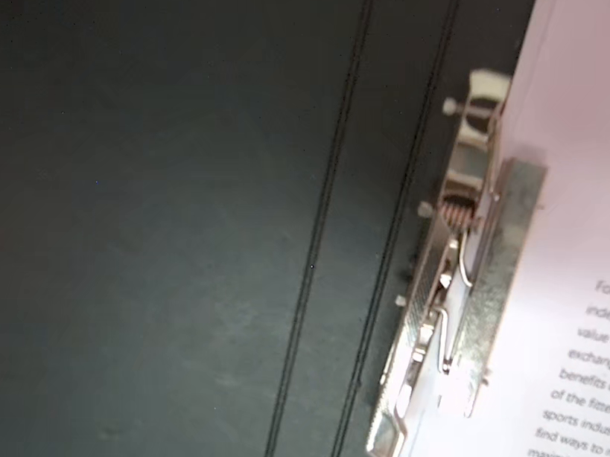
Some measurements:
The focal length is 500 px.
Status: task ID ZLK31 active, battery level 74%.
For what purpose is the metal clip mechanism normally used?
It is normally used to hold sheets of paper firmly in place.
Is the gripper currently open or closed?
The gripper is not visible.
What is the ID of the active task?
ZLK31
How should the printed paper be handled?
Gently, without creasing or tearing it.
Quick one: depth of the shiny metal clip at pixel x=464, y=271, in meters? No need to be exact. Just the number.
0.13
